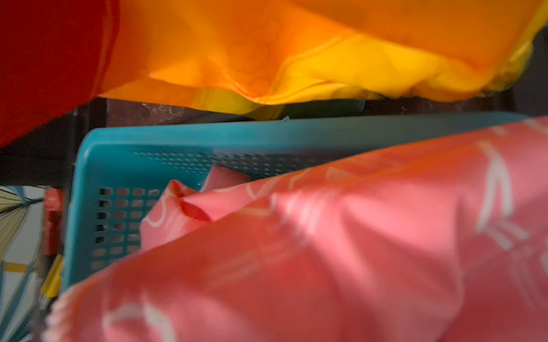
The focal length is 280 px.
### Please report how much more distance separates the camera from pixel (102, 216) than from pixel (267, 127). [metres] Tell me briefly.
Around 0.141 m deeper.

### pixel (144, 139) further from lens than pixel (19, 173)
Write 1 for yes and 0 for no.
0

### closer to camera: pixel (95, 257) or pixel (18, 251)? Tell me briefly.
Pixel (95, 257) sits closer.

### How far away from the viewer does pixel (240, 167) sit? [metres] Tell me briefly.
That's 0.211 m.

